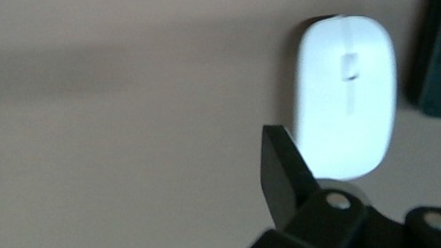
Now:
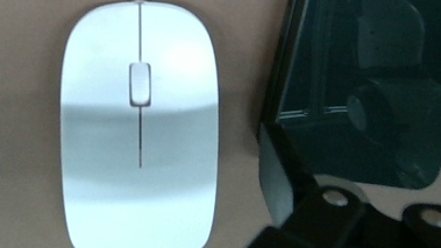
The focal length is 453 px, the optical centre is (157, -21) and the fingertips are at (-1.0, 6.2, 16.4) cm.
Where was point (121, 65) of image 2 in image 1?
[338, 55]
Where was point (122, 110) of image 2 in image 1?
[338, 81]
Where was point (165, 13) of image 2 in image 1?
[361, 23]
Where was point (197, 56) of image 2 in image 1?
[381, 49]
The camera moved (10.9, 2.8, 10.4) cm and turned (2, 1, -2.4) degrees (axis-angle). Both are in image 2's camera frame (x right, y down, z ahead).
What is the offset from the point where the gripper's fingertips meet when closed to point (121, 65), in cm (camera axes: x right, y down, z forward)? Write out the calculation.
Same point in image 1: (338, 55)
Lens distortion: small
With the camera's turn undone = (338, 55) rotated by (-2, -1, 2.4) degrees = (326, 78)
Parallax in x = 326 − 121 = 205 px
Pixels from centre = 326 − 157 = 169 px
Depth = (focal length × move right − pixels from centre × move ahead) ÷ parallax = (453 × 10.9 − 169 × 10.4) ÷ 205 = (4937.7 − 1757.6) ÷ 205 = 3180.1 ÷ 205 = 15.5 cm
Right of the camera = (x − centre x) × depth ÷ focal length = (121 − 157) × 15.5 ÷ 453 = -1.2 cm
Down from the camera = (y − centre y) × depth ÷ focal length = (65 − (-21)) × 15.5 ÷ 453 = 2.9 cm
Offset = (right, down, depth) − fingertips = (-1.2, 2.9, 15.5) − (-1.0, 6.2, 16.4) = (-0.2, -3.3, -0.9) cm
Between the fingers? no
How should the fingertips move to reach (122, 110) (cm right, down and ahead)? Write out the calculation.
Same point in image 1: (338, 81)
Lens distortion: small
With the camera's turn undone = (338, 81) rotated by (-2, -1, 2.4) degrees = (326, 104)
Parallax in x = 326 − 122 = 204 px
Pixels from centre = 326 − 157 = 169 px
Depth = (focal length × move right − pixels from centre × move ahead) ÷ parallax = (453 × 10.9 − 169 × 10.4) ÷ 204 = (4937.7 − 1757.6) ÷ 204 = 3180.1 ÷ 204 = 15.6 cm
Right of the camera = (x − centre x) × depth ÷ focal length = (122 − 157) × 15.6 ÷ 453 = -1.2 cm
Down from the camera = (y − centre y) × depth ÷ focal length = (110 − (-21)) × 15.6 ÷ 453 = 4.5 cm
Offset = (right, down, depth) − fingertips = (-1.2, 4.5, 15.6) − (-1.0, 6.2, 16.4) = (-0.2, -1.7, -0.8) cm
Between the fingers? maybe
